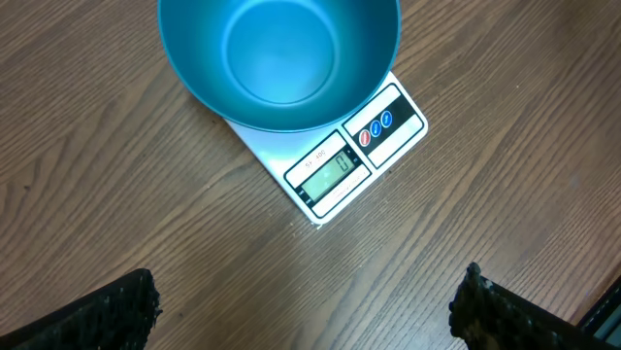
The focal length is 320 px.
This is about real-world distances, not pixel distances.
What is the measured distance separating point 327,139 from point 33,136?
0.272m

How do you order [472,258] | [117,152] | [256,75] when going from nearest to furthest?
[256,75] → [117,152] → [472,258]

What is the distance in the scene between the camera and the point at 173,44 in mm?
215

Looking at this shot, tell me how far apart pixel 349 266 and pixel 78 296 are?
0.253 metres

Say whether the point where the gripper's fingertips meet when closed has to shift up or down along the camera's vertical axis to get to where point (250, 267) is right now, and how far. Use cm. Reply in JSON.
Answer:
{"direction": "down", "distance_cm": 5.4}

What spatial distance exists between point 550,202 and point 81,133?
48.4 centimetres

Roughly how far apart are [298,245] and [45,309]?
0.768 feet

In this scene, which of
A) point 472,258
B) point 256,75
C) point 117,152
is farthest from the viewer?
point 472,258

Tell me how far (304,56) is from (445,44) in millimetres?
166

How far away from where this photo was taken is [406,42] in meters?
0.332

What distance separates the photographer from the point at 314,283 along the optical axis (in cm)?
30.8

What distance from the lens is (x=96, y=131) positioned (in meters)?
0.295

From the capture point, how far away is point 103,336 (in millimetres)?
74

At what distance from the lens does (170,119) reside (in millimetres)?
303

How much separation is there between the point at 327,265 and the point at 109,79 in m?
0.277

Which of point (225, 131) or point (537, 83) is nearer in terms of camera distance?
point (225, 131)

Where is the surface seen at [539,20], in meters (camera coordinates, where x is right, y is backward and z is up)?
(0.257, -0.351, 0.174)

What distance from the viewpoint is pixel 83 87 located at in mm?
296

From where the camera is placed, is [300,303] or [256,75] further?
[300,303]

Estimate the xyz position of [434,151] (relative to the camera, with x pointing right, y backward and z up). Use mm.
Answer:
(128, -329, 26)

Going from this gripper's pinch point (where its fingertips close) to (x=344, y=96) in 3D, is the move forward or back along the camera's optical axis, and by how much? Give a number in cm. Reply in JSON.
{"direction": "forward", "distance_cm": 15.7}

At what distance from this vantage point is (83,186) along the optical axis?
0.953ft

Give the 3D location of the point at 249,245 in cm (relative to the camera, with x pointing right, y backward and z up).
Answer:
(-5.9, -30.3, -6.7)

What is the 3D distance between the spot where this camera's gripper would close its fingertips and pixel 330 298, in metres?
0.231

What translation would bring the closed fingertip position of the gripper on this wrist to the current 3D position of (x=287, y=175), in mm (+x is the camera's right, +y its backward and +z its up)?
(-21, -195, 34)

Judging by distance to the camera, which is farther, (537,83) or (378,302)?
(537,83)

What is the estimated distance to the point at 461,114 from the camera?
1.097 feet
